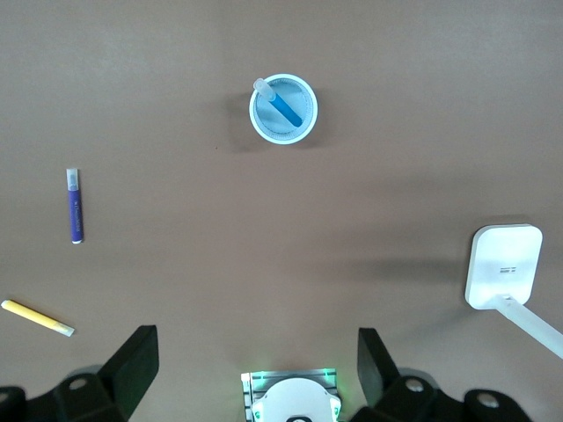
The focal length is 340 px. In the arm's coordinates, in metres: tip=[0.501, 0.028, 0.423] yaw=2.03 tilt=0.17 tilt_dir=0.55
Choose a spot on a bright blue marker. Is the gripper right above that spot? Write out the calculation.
Bright blue marker: pixel (283, 106)
Where the gripper would land: (270, 177)
Gap right in the image ≈ 0.022 m
Gap up in the image ≈ 0.112 m
Image right, in the arm's axes = (cos(yaw), sin(yaw)) = (cos(2.03), sin(2.03)) = (-0.443, 0.896)
Image up, in the arm's axes = (-sin(yaw), cos(yaw)) = (-0.896, -0.443)
Move = gap right * image right + gap up * image up = 0.022 * (-0.443, 0.896) + 0.112 * (-0.896, -0.443) = (-0.110, -0.030) m
New position = tip + move = (0.501, 0.028) + (-0.110, -0.030) = (0.391, -0.002) m
Length of the move = sqrt((-0.110)^2 + (-0.030)^2) = 0.114 m
Lined up (within 0.02 m)? 0.114 >= 0.02, so no
